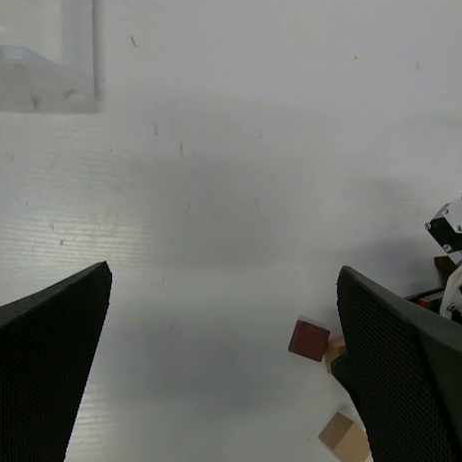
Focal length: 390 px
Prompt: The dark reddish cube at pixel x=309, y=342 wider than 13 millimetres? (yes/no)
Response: yes

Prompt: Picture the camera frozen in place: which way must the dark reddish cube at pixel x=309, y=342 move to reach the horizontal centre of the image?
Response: left

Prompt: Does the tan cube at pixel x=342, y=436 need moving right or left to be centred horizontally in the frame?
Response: left

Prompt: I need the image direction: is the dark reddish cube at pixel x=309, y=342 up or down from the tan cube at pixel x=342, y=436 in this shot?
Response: up

